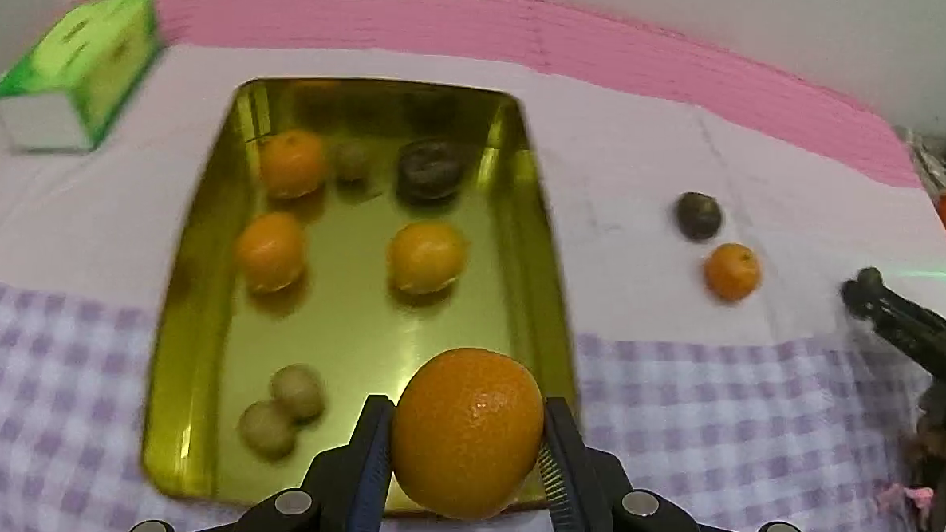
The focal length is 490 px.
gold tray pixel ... (183, 300)
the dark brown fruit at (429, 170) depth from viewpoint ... 295 mm
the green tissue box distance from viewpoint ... 246 mm
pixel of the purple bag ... purple bag not found
